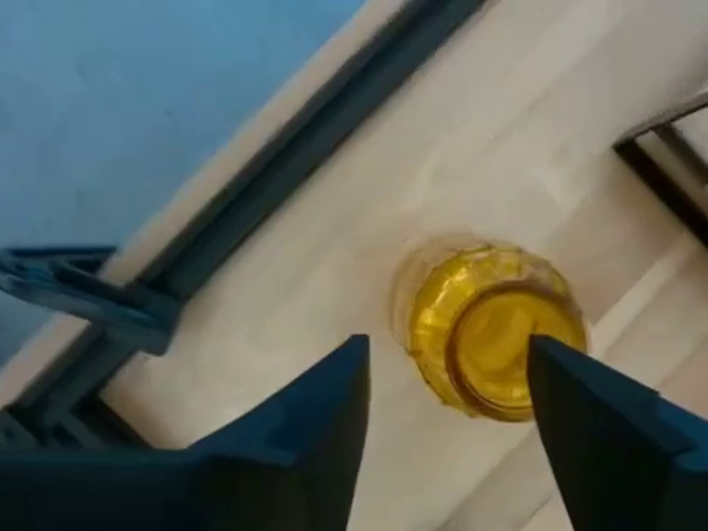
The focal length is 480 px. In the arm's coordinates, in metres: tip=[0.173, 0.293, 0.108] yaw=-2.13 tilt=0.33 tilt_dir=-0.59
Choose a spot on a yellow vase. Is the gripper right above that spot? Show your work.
Yellow vase: at (480, 292)
Where the gripper would land: (444, 347)
Error right in the picture ≈ 0.009 m
Error up in the picture ≈ 0.014 m
Picture right, in the arm's axes = (cos(yaw), sin(yaw)) = (cos(-2.13), sin(-2.13)) = (-0.531, -0.848)
Picture up, in the arm's axes = (-sin(yaw), cos(yaw)) = (0.848, -0.531)
Move = error right × picture right + error up × picture up = 0.009 × (-0.531, -0.848) + 0.014 × (0.848, -0.531) = (0.007, -0.015) m
Goal = tip + move = (0.173, 0.293) + (0.007, -0.015) = (0.180, 0.278) m
Distance to move = √(0.007² + (-0.015)²) = 0.017 m
Lined up (within 0.02 m)? 0.017 < 0.02, so yes
